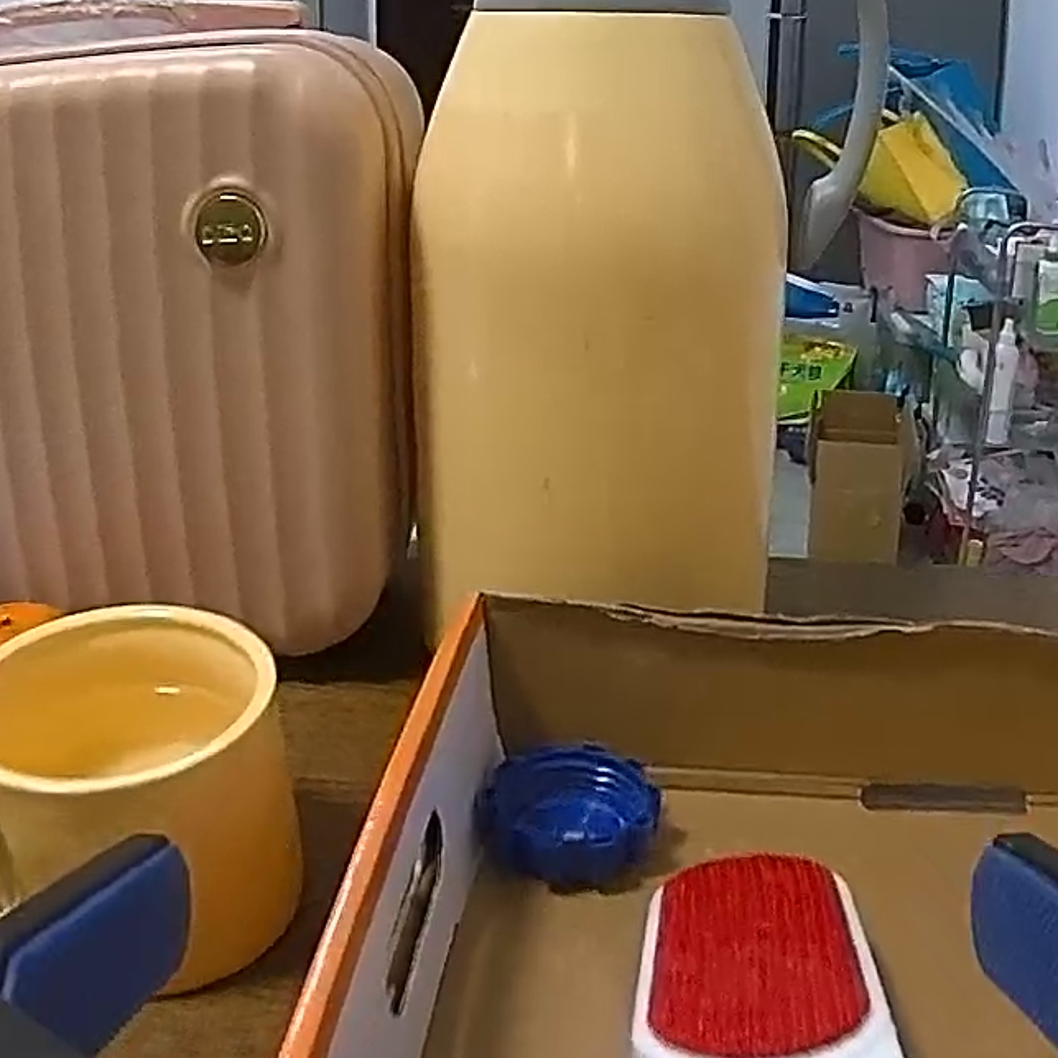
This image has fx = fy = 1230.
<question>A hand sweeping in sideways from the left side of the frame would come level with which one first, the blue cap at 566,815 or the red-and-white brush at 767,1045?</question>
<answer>the blue cap</answer>
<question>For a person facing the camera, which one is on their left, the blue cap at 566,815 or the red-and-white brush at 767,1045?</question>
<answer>the red-and-white brush</answer>
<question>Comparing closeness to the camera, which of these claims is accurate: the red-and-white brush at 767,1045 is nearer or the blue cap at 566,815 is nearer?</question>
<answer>the red-and-white brush is nearer</answer>
